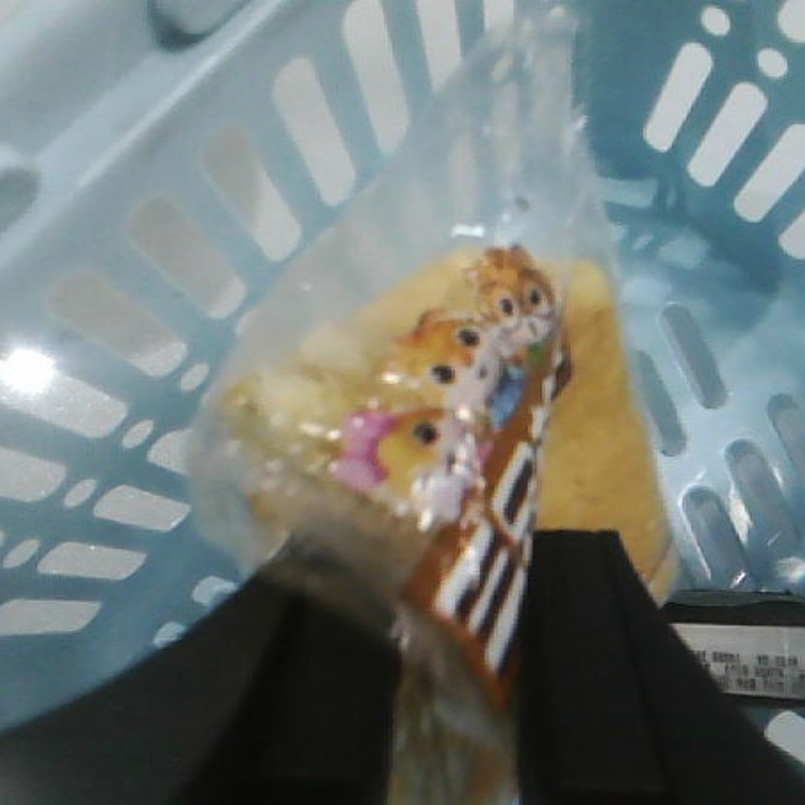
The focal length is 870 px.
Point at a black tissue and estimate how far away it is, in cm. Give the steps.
Pixel: (750, 638)
Opposite edges: (743, 696), (749, 592)
Span in pixels = sqrt((749 - 743)^2 + (696 - 592)^2) = 104 px
Actual span ≈ 3.1 cm
Depth = focal length * actual span / span in pixels = 870 * 3.1 / 104 = 25.9 cm
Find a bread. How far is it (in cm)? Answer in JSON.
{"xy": [430, 382], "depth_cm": 9.5}
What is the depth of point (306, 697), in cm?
8.3
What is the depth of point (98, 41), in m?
0.145
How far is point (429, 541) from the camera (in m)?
0.086
